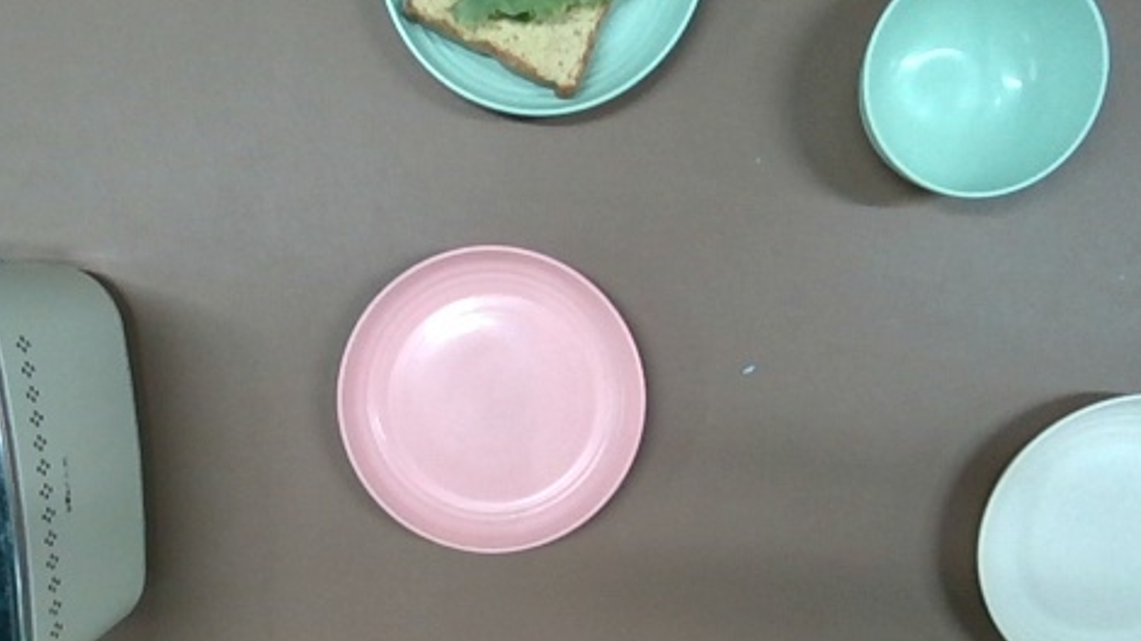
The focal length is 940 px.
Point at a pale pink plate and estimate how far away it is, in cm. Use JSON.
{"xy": [491, 396], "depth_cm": 62.6}
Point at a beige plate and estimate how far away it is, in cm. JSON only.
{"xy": [1120, 542], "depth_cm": 60.3}
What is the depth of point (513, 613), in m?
0.655
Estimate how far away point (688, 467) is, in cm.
63.0
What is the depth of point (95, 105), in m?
0.612
